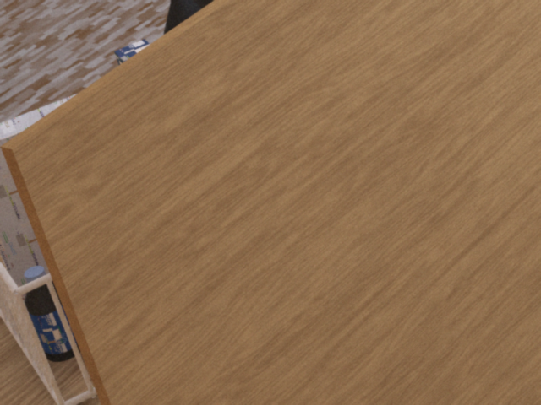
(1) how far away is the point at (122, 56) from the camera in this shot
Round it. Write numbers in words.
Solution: two hundred fifty-six centimetres
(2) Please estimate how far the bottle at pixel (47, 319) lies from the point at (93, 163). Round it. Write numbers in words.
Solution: sixty-six centimetres
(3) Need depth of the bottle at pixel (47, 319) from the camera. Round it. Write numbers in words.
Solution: two hundred thirty-seven centimetres
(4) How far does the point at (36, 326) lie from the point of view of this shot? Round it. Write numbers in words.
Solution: two hundred thirty-nine centimetres
